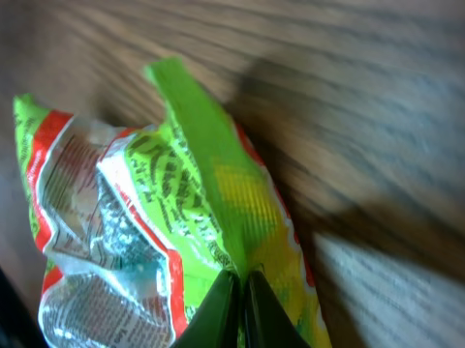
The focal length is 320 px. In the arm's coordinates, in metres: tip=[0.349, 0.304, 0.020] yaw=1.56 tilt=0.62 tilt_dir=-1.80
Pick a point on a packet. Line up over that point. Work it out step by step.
Packet: pixel (157, 209)
Going straight down, the gripper lands at: (286, 246)
Gap right in the image ≈ -0.035 m
Gap up in the image ≈ 0.018 m
Image right, in the arm's axes = (cos(yaw), sin(yaw)) = (cos(1.56), sin(1.56)) = (0.011, 1.000)
Image up, in the arm's axes = (-sin(yaw), cos(yaw)) = (-1.000, 0.011)
Move = gap right × image right + gap up × image up = -0.035 × (0.011, 1.000) + 0.018 × (-1.000, 0.011) = (-0.018, -0.035) m
Goal = tip + move = (0.349, 0.304) + (-0.018, -0.035) = (0.331, 0.269) m
Length of the move = √((-0.018)² + (-0.035)²) = 0.039 m
Lined up to begin with (within 0.02 m)? 0.039 ≥ 0.02, so no
